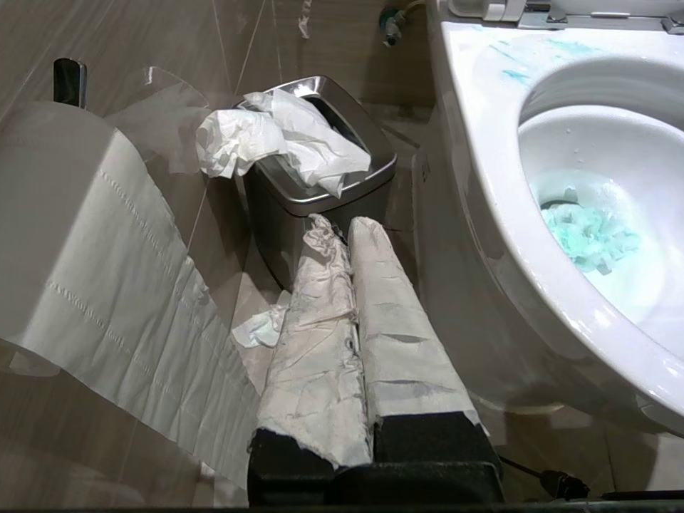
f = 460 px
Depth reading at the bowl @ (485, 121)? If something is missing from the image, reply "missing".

It's 51.1 centimetres away.

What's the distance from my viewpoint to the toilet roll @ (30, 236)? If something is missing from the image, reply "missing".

It's 16.0 centimetres away.

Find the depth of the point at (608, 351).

Maybe 37.0 centimetres.

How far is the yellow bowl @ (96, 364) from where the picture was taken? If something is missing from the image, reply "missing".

missing

